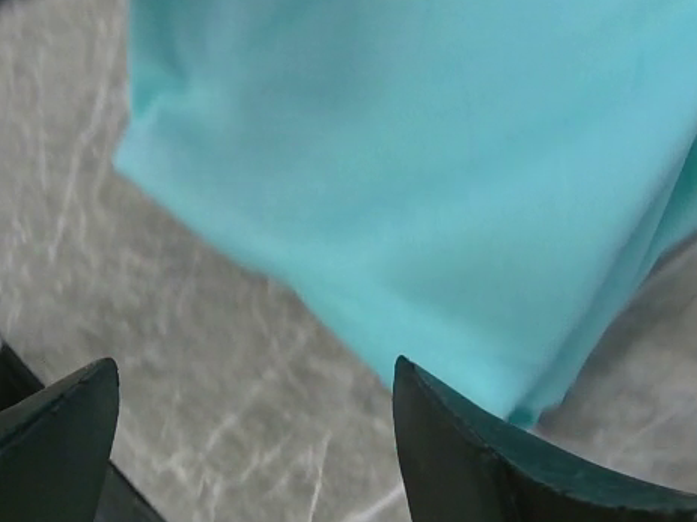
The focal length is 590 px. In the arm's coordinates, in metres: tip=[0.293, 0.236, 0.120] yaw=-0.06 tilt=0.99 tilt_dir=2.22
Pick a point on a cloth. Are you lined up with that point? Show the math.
Cloth: at (458, 137)
Spot straight below the gripper: (414, 324)
Offset right in the image: about 0.011 m
Offset up in the image: about 0.061 m
Image right, in the arm's axes = (cos(yaw), sin(yaw)) = (cos(-0.06), sin(-0.06)) = (0.998, -0.060)
Image up, in the arm's axes = (-sin(yaw), cos(yaw)) = (0.060, 0.998)
Move = offset right * image right + offset up * image up = 0.011 * (0.998, -0.060) + 0.061 * (0.060, 0.998) = (0.015, 0.060) m
Goal = tip + move = (0.293, 0.236) + (0.015, 0.060) = (0.308, 0.296) m
Distance to move = sqrt(0.015^2 + 0.060^2) = 0.062 m
Lined up (within 0.02 m)? 0.062 >= 0.02, so no
